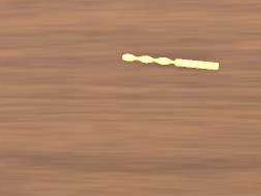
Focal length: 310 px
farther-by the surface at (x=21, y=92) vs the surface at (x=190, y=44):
3.9 cm
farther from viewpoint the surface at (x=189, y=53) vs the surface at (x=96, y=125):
The surface at (x=96, y=125)
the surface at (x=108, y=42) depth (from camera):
22.4 cm
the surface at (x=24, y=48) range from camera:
23.8 cm
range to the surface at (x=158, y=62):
21.7 cm
